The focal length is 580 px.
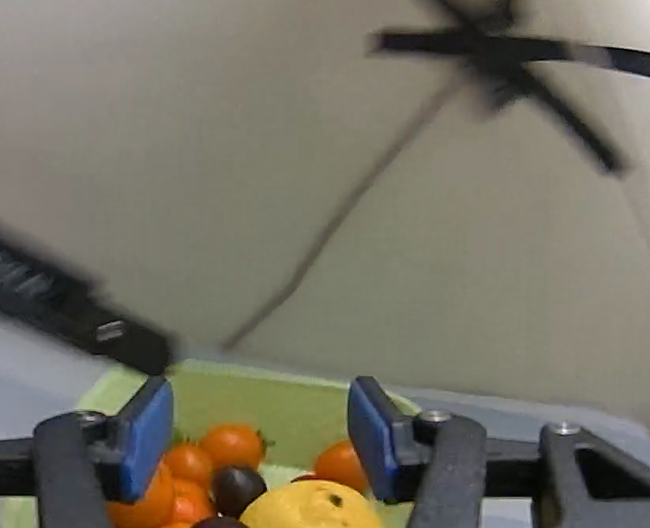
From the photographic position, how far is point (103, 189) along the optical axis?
0.42 meters

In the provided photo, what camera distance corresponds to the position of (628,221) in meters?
0.34

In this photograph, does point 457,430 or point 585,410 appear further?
point 585,410

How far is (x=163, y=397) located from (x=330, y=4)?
0.989 ft

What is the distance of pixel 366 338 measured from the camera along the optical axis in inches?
15.97

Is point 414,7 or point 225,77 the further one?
point 225,77

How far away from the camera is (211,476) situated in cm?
28.9

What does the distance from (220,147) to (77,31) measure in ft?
0.49

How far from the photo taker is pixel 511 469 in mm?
86

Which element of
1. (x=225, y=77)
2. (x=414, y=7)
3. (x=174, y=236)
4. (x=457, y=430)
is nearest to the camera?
(x=457, y=430)

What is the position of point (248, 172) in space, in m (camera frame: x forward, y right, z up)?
(0.388, -0.052, 0.062)

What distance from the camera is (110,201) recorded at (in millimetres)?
419

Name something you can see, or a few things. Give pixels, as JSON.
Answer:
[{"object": "yellow fruit", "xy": [318, 522]}]

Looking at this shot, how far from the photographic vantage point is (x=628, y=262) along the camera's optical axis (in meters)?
0.35

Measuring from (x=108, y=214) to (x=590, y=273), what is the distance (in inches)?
13.85

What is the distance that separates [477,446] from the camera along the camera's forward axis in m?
0.09

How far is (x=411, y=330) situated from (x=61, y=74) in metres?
0.32

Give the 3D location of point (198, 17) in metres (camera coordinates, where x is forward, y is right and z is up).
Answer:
(0.361, -0.083, 0.168)
